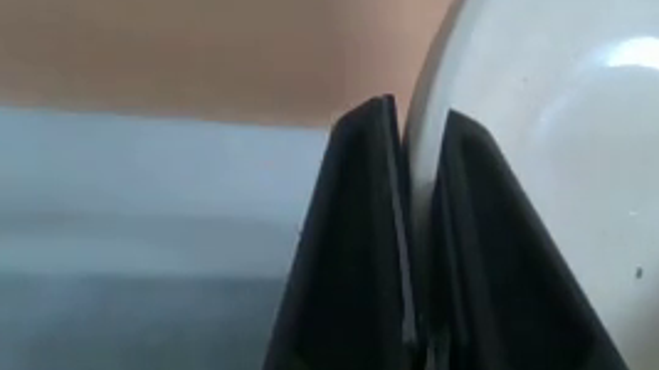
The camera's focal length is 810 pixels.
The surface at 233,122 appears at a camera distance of 287 millimetres.
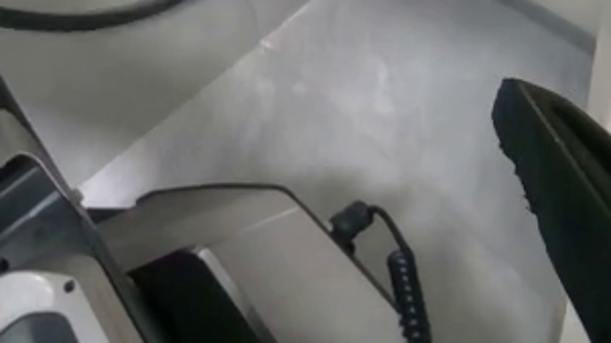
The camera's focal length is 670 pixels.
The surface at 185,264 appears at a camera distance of 631 millimetres.
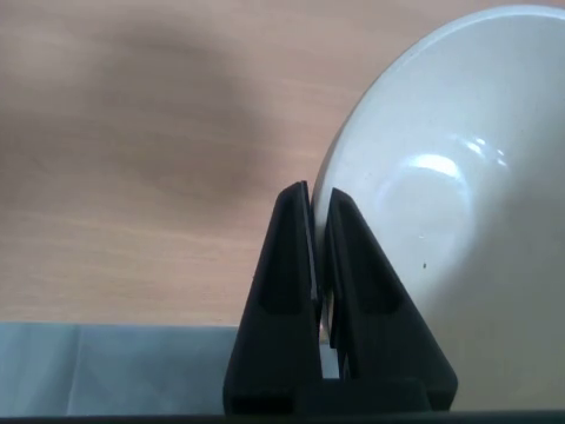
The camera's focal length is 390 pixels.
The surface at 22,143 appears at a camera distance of 284 millimetres.
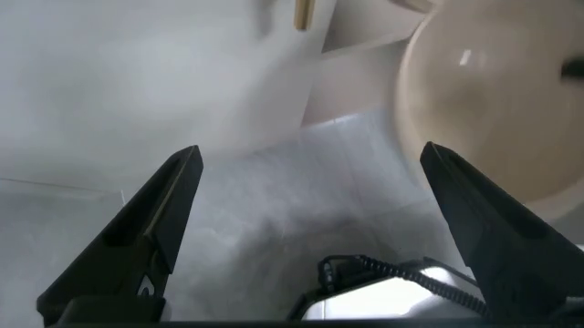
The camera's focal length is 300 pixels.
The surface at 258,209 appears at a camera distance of 754 millimetres.
